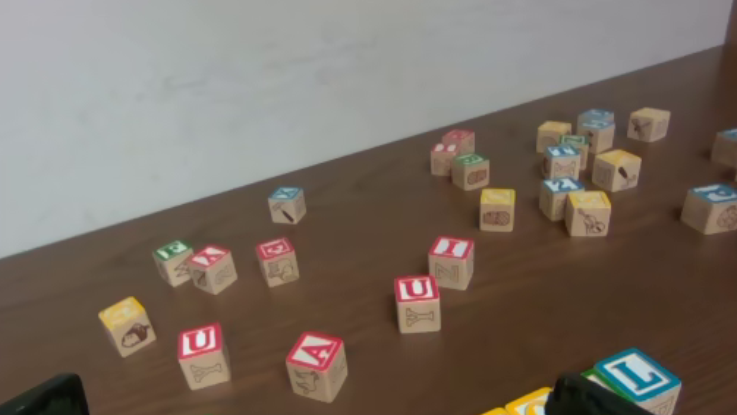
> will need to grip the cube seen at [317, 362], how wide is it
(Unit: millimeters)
40 millimeters
